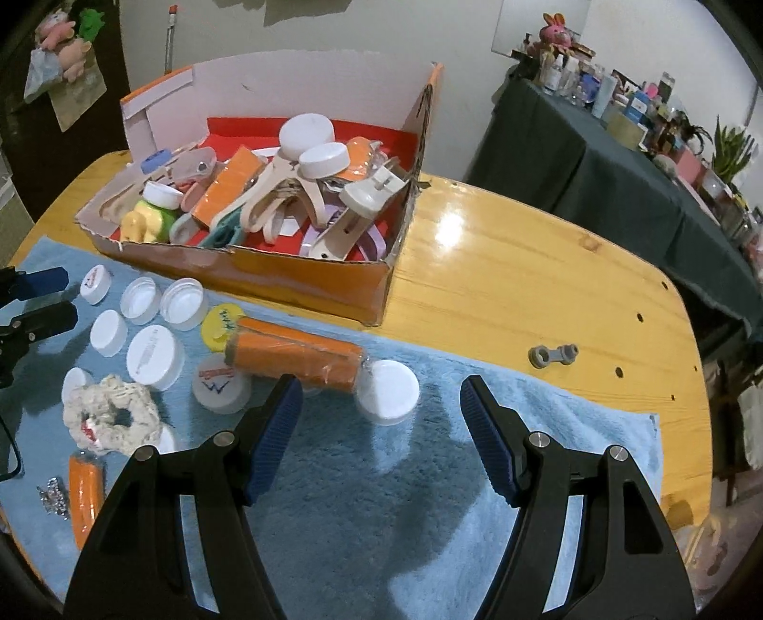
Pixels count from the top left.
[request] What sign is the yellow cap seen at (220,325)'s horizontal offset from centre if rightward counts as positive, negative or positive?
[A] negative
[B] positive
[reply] [A] negative
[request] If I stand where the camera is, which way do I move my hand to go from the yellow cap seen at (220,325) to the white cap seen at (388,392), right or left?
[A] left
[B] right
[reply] [B] right
